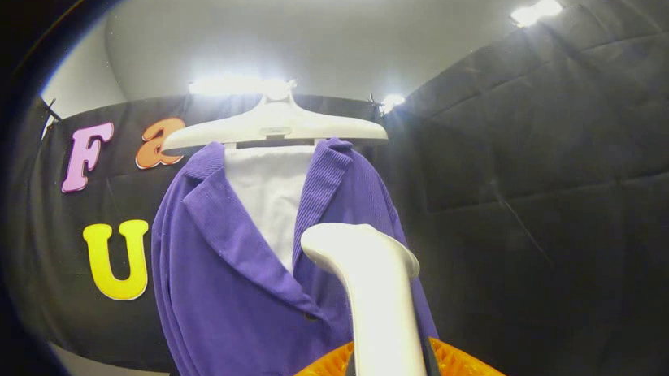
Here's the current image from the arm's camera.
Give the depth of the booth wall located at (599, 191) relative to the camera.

33.5 cm

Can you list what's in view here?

A purple jacket on a white hanger, a cream-white handheld object, orange gripper fingers, colourful letters, dark wall coverings and bright lights.

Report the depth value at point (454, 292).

69.0 cm

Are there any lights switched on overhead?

Yes, several bright ones

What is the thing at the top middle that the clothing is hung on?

A white hanger

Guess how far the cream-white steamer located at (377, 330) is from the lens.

10.3 cm

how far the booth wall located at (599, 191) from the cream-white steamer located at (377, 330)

55.9 cm

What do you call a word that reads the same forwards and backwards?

A palindrome

